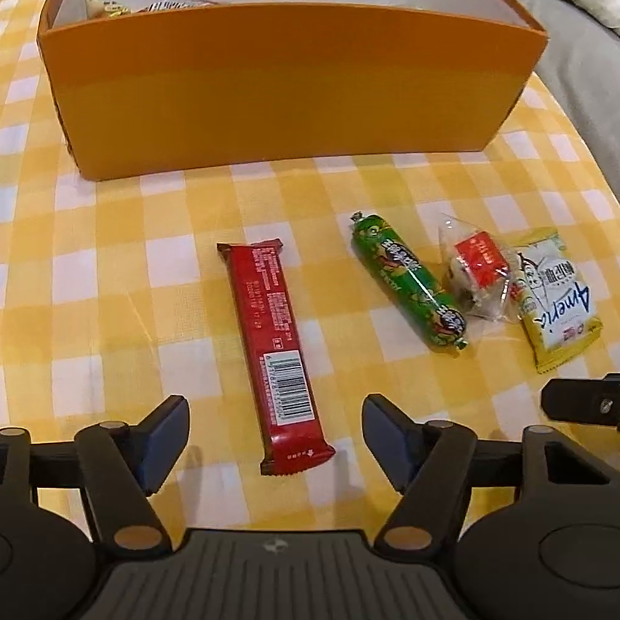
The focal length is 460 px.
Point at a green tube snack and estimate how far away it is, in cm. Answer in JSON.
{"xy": [408, 282], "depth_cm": 23.8}
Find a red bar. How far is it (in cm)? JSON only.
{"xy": [276, 346], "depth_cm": 21.9}
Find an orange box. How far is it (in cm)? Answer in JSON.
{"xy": [291, 88], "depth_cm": 23.5}
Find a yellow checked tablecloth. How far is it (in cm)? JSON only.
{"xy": [58, 254], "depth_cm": 24.5}
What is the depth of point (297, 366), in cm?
21.6
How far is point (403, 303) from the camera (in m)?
0.244
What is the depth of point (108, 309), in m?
0.234
